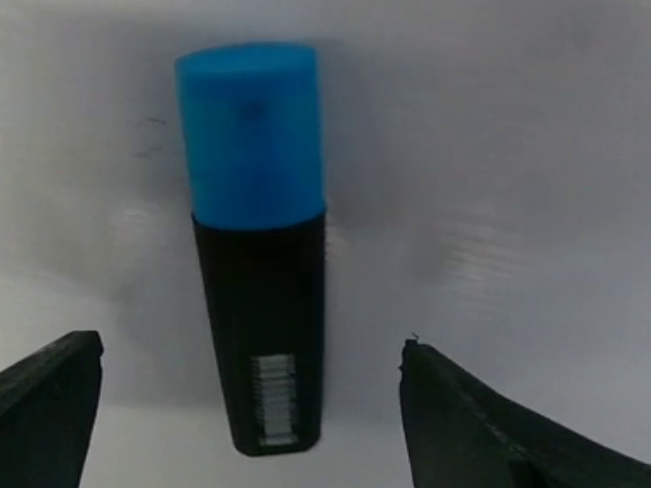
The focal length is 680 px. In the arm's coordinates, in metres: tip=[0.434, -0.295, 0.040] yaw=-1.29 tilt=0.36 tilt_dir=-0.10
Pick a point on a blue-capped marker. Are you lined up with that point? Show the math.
Blue-capped marker: at (260, 289)
Spot straight below the gripper: (243, 339)
Error right in the image ~ 0.003 m
Error up in the image ~ 0.014 m
Image right, in the arm's axes = (cos(yaw), sin(yaw)) = (cos(-1.29), sin(-1.29)) = (0.277, -0.961)
Image up, in the arm's axes = (-sin(yaw), cos(yaw)) = (0.961, 0.277)
Move = error right * image right + error up * image up = 0.003 * (0.277, -0.961) + 0.014 * (0.961, 0.277) = (0.014, 0.001) m
Goal = tip + move = (0.434, -0.295) + (0.014, 0.001) = (0.448, -0.294) m
Distance to move = sqrt(0.014**2 + 0.001**2) = 0.014 m
Lined up (within 0.02 m)? 0.014 < 0.02, so yes
